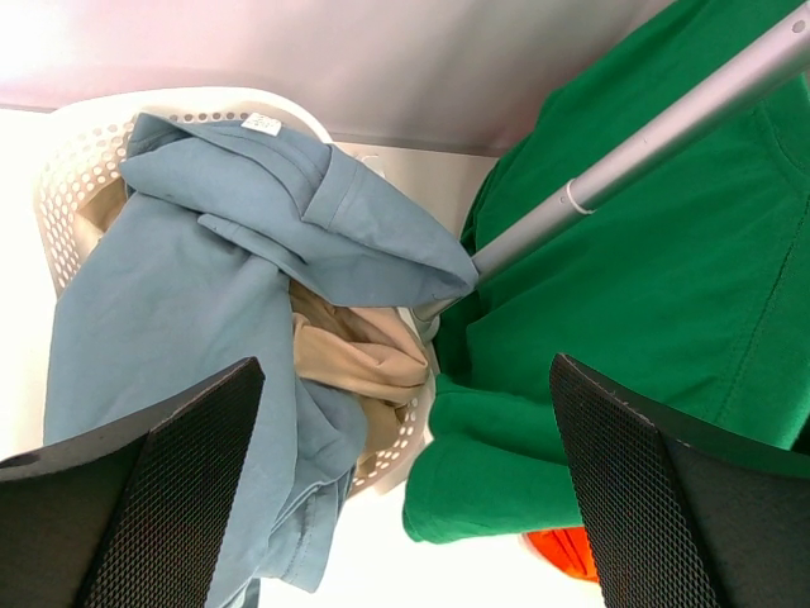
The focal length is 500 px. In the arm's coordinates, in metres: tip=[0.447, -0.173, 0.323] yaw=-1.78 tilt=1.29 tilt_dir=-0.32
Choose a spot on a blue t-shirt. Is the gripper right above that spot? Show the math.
Blue t-shirt: pixel (165, 291)
Where the gripper would land: (298, 441)
Offset right in the image: about -0.094 m
Offset up in the image: about 0.095 m
Image right, in the arm's axes = (cos(yaw), sin(yaw)) = (cos(-1.78), sin(-1.78)) = (-0.208, -0.978)
Image up, in the arm's axes = (-sin(yaw), cos(yaw)) = (0.978, -0.208)
Move = offset right * image right + offset up * image up = -0.094 * (-0.208, -0.978) + 0.095 * (0.978, -0.208) = (0.112, 0.072) m
Target = tip + move = (0.447, -0.173) + (0.112, 0.072) = (0.559, -0.101) m
Length of the move = sqrt(0.112^2 + 0.072^2) = 0.133 m
Lined up (within 0.02 m)? 0.133 >= 0.02, so no
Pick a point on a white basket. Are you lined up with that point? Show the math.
White basket: pixel (76, 165)
Where the gripper would land: (298, 441)
Offset right in the image: about -0.182 m
Offset up in the image: about 0.212 m
Image right, in the arm's axes = (cos(yaw), sin(yaw)) = (cos(-1.78), sin(-1.78)) = (-0.208, -0.978)
Image up, in the arm's axes = (-sin(yaw), cos(yaw)) = (0.978, -0.208)
Move = offset right * image right + offset up * image up = -0.182 * (-0.208, -0.978) + 0.212 * (0.978, -0.208) = (0.245, 0.134) m
Target = tip + move = (0.447, -0.173) + (0.245, 0.134) = (0.692, -0.039) m
Length of the move = sqrt(0.245^2 + 0.134^2) = 0.279 m
Lined up (within 0.02 m)? 0.279 >= 0.02, so no
